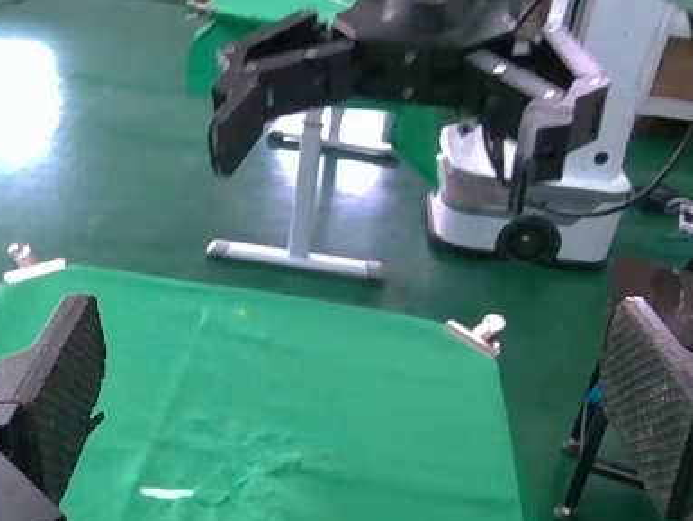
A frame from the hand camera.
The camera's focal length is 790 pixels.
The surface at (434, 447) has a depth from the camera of 79 cm.
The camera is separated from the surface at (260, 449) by 77 cm.
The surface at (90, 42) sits 404 cm from the camera.
